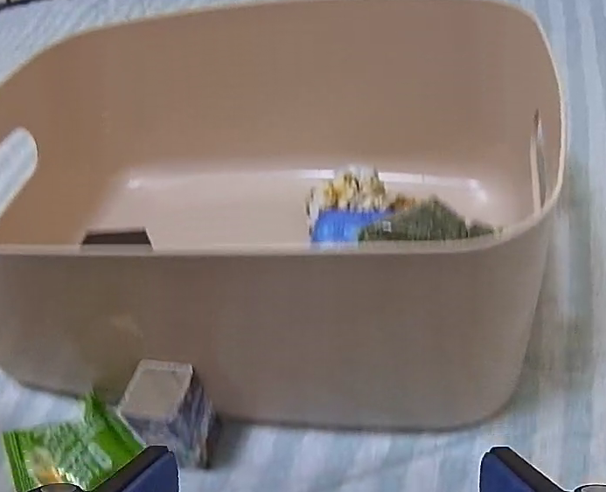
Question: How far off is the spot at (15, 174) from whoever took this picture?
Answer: approx. 46.5 centimetres

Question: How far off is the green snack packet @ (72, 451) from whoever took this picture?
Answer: approx. 27.1 centimetres

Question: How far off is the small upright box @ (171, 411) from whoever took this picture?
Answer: approx. 23.7 centimetres

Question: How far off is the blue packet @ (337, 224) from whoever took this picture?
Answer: approx. 30.8 centimetres

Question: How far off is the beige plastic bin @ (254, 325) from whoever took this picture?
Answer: approx. 21.9 centimetres

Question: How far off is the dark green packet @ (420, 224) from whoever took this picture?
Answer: approx. 26.2 centimetres

